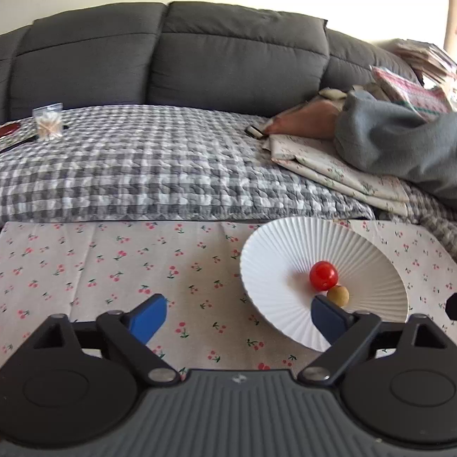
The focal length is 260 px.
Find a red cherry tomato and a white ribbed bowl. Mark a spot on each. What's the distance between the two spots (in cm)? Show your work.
Red cherry tomato: pixel (323, 275), depth ≈ 30.2 cm
White ribbed bowl: pixel (280, 252), depth ≈ 33.3 cm
Difference across the image ≈ 5.5 cm
Depth difference = 33.3 - 30.2 = 3.1 cm
Distance = sqrt(difference across the image^2 + depth difference^2) = sqrt(5.5^2 + 3.1^2) = 6.3 cm
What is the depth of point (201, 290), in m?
0.30
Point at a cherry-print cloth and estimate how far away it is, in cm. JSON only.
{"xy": [40, 270], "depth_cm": 27.2}
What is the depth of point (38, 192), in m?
0.33
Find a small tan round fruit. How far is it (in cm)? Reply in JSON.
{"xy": [339, 294], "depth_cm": 29.2}
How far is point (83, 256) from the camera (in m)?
0.31
